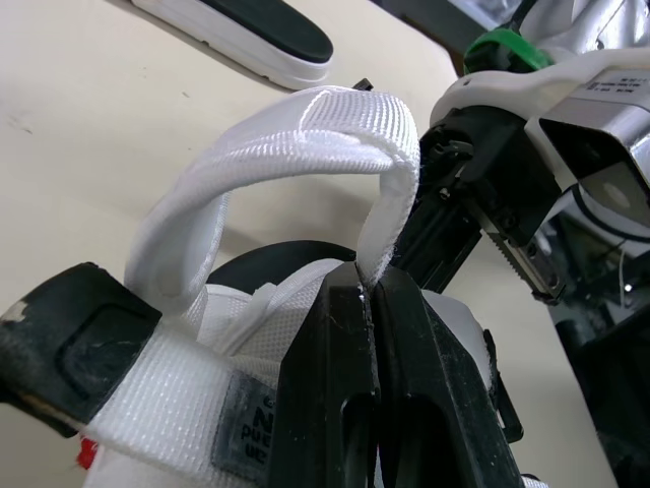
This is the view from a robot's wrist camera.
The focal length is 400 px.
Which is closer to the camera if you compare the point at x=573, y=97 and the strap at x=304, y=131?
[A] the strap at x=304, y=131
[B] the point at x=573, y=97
A
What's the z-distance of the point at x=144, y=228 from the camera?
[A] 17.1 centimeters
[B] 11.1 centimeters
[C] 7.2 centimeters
C
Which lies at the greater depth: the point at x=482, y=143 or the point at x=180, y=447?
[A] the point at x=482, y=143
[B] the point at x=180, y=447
A
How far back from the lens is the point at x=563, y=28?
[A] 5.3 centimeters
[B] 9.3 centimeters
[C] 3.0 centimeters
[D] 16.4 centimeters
D
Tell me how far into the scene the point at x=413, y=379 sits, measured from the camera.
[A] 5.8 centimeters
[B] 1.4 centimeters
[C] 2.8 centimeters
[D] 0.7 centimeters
A
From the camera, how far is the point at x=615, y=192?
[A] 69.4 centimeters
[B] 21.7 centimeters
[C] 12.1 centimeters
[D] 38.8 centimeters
C
